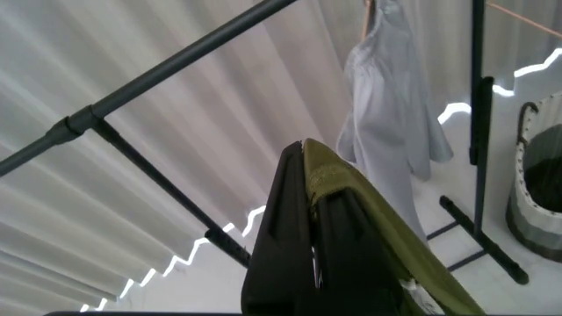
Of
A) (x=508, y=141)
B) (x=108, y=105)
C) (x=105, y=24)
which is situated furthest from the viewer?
(x=508, y=141)

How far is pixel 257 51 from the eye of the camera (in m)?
1.08

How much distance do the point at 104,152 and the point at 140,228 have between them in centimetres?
47.2

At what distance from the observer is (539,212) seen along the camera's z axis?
0.70 m

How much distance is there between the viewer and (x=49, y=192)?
3.899 feet

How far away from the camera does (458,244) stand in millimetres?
1105

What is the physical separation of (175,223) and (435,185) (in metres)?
1.33

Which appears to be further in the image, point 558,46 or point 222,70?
point 558,46

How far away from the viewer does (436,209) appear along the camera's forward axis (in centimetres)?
122.7

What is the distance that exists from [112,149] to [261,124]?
0.62m

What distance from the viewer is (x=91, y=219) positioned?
1.33 meters

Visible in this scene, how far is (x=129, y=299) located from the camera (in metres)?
1.66

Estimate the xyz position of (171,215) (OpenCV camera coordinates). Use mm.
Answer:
(-567, 296, 1501)

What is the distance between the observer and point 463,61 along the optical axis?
1.32 m

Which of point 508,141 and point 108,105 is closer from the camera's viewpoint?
point 108,105

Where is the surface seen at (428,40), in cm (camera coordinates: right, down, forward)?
(64.6, -51.6, 122.6)

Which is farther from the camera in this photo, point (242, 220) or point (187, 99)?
point (242, 220)

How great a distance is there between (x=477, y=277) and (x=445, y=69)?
93.4 cm

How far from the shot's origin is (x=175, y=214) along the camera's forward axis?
4.928 feet

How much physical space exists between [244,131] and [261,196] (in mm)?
437

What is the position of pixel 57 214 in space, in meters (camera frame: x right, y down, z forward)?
(-0.990, 0.246, 1.260)

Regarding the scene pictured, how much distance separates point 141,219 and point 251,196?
0.57 m

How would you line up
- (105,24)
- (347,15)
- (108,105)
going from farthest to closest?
(347,15) > (105,24) > (108,105)
